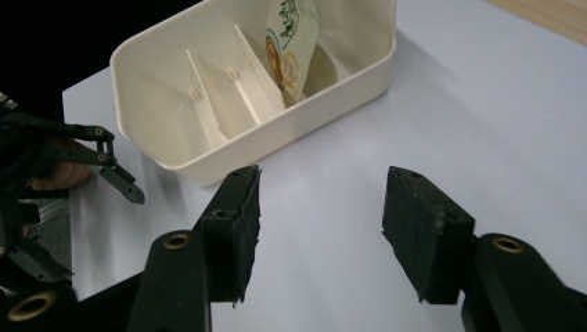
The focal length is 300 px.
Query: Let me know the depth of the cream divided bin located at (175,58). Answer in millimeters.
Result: The cream divided bin located at (175,58) sits 314 millimeters from the camera.
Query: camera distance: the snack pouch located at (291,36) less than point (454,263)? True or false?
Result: False.
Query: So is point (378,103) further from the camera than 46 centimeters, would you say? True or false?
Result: False.
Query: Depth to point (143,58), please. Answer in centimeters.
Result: In this image, the depth of point (143,58) is roughly 30.0 centimeters.
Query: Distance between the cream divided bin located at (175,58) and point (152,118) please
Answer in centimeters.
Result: Between the cream divided bin located at (175,58) and point (152,118), the distance is 7.2 centimeters.
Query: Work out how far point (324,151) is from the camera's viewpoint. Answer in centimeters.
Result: From the viewpoint of this photo, point (324,151) is 27.7 centimeters away.
